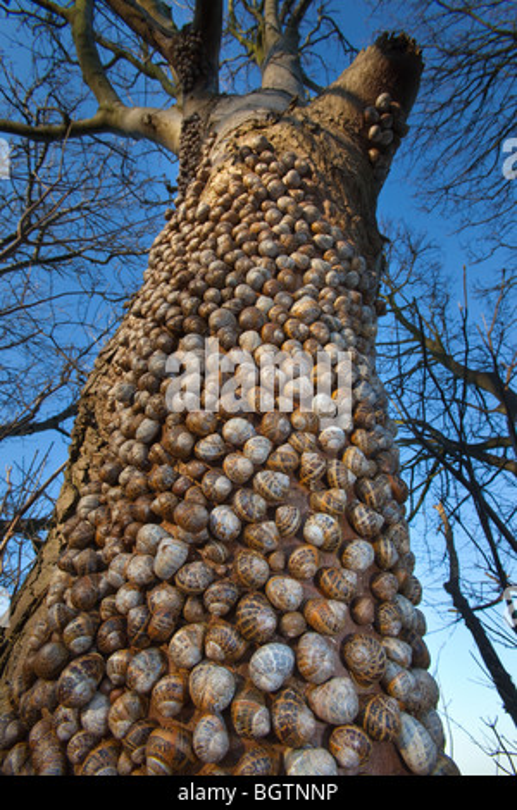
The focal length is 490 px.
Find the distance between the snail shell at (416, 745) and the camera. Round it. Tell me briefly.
Maybe 26 cm.
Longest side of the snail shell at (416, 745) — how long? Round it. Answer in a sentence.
It's about 4 cm long.
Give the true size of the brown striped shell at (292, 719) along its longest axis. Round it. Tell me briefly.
Probably 3 cm.
